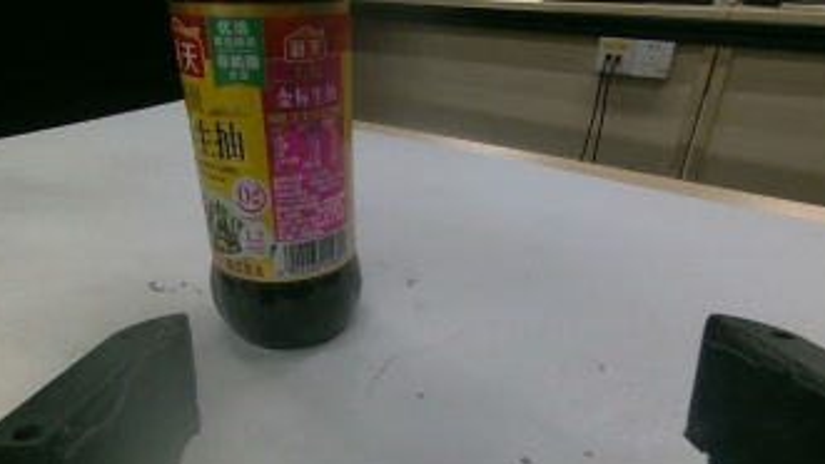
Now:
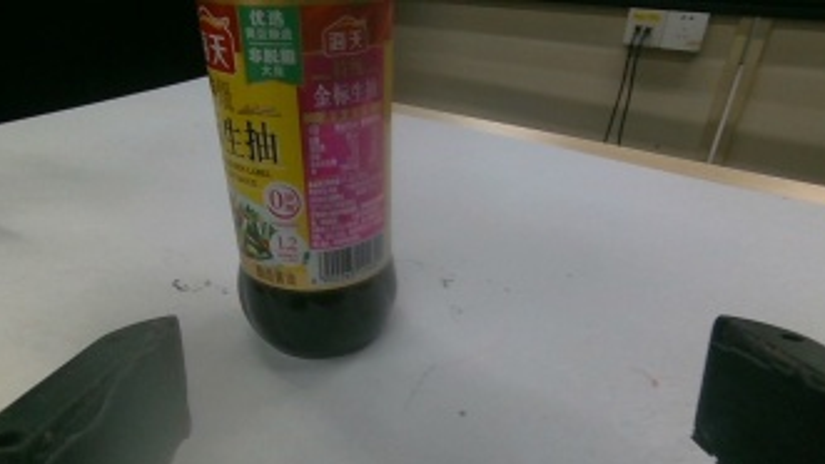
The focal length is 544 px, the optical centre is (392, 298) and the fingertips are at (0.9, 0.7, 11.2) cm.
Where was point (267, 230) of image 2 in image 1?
[236, 225]
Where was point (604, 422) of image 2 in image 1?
[553, 403]
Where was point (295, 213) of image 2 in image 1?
[261, 207]
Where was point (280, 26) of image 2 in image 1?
[245, 34]
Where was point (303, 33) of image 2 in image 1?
[266, 41]
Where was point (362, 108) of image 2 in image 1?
[322, 110]
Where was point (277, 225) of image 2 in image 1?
[245, 220]
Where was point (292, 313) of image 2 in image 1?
[261, 306]
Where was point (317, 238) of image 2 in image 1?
[283, 231]
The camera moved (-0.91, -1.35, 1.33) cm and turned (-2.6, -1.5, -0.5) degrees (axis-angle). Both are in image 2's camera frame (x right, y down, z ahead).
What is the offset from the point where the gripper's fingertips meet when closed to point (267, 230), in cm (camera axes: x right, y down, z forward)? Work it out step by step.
In image 1: (236, 225)
Lens distortion: small
Without the rotation = (236, 225) rotated by (2.6, 1.5, 0.5) degrees = (251, 199)
Shift in y = 199 − 230 = -31 px
Pixels from centre = 199 − 298 = -99 px
Depth = (focal length × move down − pixels from centre × move ahead) / shift = (544 × (-1.35) − (-99) × 1.33) / (-31) = (-734.4 − (-131.67)) / (-31) = -602.73 / (-31) = 19.4 cm
Right of the camera = (x − centre x) × depth / focal length = (267 − 392) × 19.4 / 544 = -4.5 cm
Down from the camera = (y − centre y) × depth / focal length = (230 − 298) × 19.4 / 544 = -2.4 cm
From the fingertips = (right, down, depth) − fingertips = (-4.5, -2.4, 19.4) − (0.9, 0.7, 11.2) = (-5.4, -3.1, 8.2) cm
Would closing now pinch that exact spot? no
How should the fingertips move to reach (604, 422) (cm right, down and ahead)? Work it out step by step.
In image 1: (553, 403)
Lens distortion: small
Without the rotation = (553, 403) rotated by (2.6, 1.5, 0.5) degrees = (566, 380)
Shift in y = 380 − 422 = -42 px
Pixels from centre = 380 − 298 = 82 px
Depth = (focal length × move down − pixels from centre × move ahead) / shift = (544 × (-1.35) − 82 × 1.33) / (-42) = (-734.4 − 109.06) / (-42) = -843.46 / (-42) = 20.1 cm
Right of the camera = (x − centre x) × depth / focal length = (604 − 392) × 20.1 / 544 = 7.8 cm
Down from the camera = (y − centre y) × depth / focal length = (422 − 298) × 20.1 / 544 = 4.6 cm
From the fingertips = (right, down, depth) − fingertips = (7.8, 4.6, 20.1) − (0.9, 0.7, 11.2) = (6.9, 3.9, 8.9) cm
Would closing now pinch that exact spot? no
